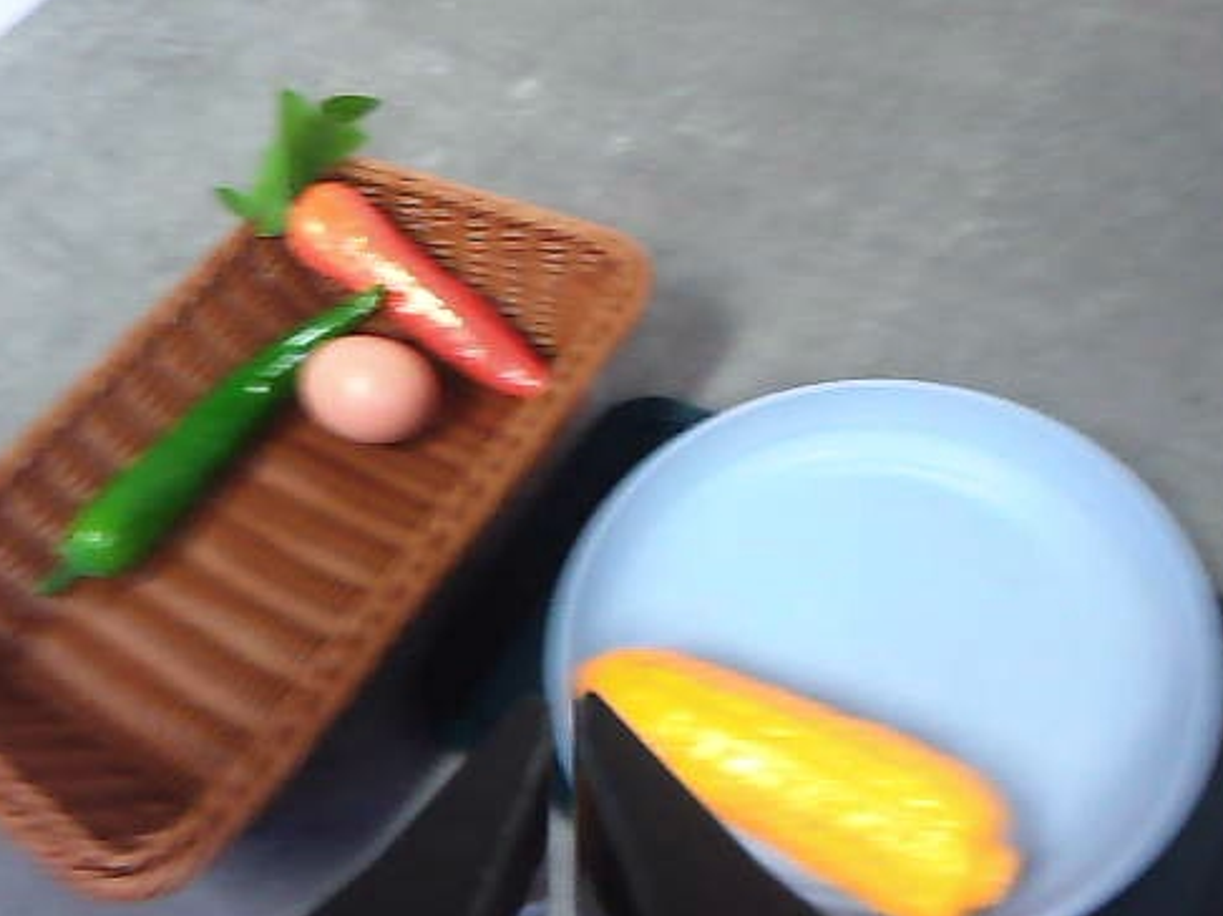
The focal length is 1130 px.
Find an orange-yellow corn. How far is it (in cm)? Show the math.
Location: (801, 788)
Opposite edges: (584, 669), (1012, 882)
Size in the image = √((1012 − 584)² + (882 − 669)²) = 478 px
Real size ≈ 13.7 cm
Distance = focal length × real size ÷ size in the image = 1130 × 13.7 ÷ 478 = 32.4 cm
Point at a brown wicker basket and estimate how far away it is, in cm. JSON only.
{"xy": [237, 612], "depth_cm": 44.8}
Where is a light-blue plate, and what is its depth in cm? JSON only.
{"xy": [914, 537], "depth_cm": 40.3}
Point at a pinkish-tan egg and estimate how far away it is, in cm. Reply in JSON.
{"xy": [366, 388], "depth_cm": 45.7}
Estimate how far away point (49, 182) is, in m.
0.696
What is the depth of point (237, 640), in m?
0.439
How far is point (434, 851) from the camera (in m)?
0.085
